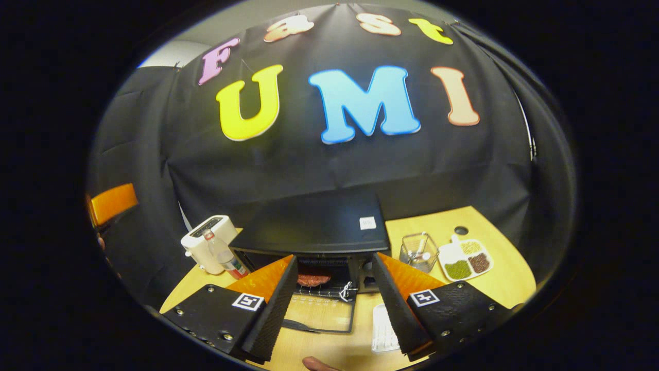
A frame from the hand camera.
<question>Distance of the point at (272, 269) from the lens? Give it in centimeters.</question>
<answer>11.1 centimeters.</answer>
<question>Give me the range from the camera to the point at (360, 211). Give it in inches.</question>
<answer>Somewhere near 14.5 inches.</answer>
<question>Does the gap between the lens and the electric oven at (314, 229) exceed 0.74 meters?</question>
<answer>no</answer>
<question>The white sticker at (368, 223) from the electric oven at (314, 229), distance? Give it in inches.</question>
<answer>4.4 inches or so.</answer>
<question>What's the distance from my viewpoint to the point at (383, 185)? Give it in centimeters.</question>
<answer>The camera is 54.9 centimeters from the point at (383, 185).</answer>
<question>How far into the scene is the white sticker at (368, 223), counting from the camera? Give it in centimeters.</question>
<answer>It's 31.8 centimeters away.</answer>
